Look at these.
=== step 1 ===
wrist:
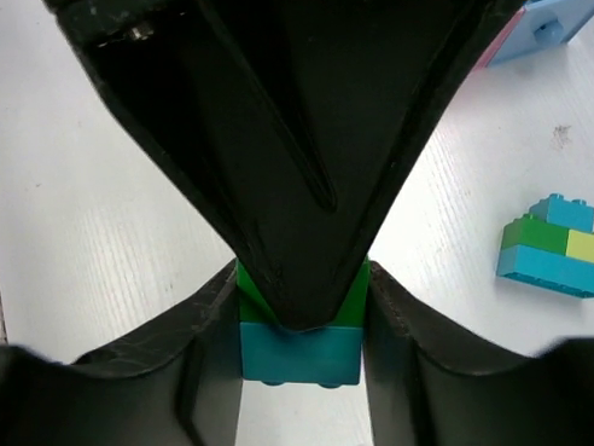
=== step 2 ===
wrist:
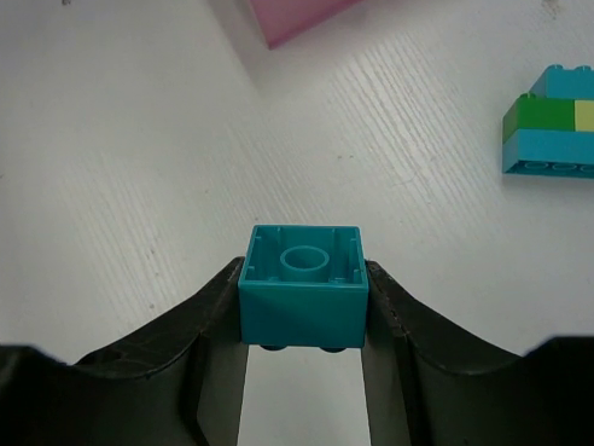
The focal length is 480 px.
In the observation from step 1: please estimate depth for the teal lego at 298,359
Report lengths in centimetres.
12.5 centimeters
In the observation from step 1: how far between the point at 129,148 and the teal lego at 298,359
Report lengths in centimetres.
28.9 centimeters
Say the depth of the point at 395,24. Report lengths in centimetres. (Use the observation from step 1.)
7.3 centimeters
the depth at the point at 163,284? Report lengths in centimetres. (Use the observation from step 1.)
34.4 centimeters
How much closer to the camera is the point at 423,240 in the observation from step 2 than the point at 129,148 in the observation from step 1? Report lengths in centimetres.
7.0 centimeters
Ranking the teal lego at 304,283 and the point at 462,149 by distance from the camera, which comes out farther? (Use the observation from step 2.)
The point at 462,149
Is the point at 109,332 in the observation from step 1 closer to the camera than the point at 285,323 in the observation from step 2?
Nope
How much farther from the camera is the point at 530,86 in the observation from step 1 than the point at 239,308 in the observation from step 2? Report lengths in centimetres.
24.6 centimeters
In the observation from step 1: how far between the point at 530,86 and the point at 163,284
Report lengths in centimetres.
32.0 centimeters
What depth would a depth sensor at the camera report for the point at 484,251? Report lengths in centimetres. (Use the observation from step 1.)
34.2 centimeters
